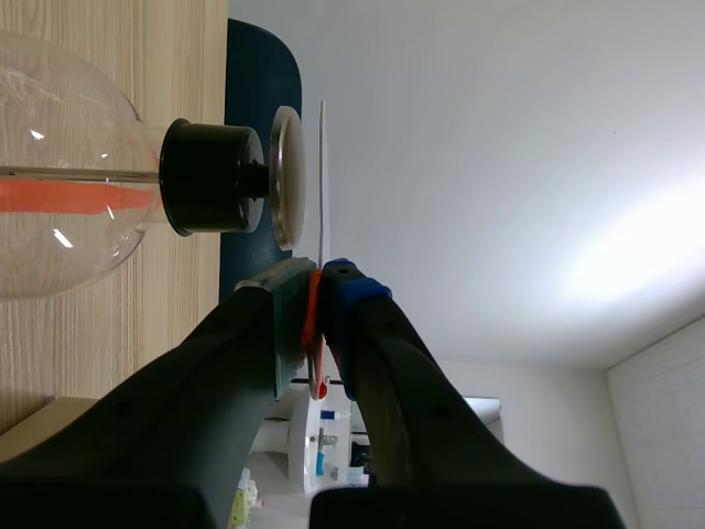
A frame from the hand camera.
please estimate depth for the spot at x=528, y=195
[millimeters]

1328 mm

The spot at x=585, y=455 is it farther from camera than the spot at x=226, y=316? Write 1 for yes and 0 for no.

1

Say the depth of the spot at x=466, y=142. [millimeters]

1177 mm

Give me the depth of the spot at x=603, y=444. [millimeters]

2335 mm

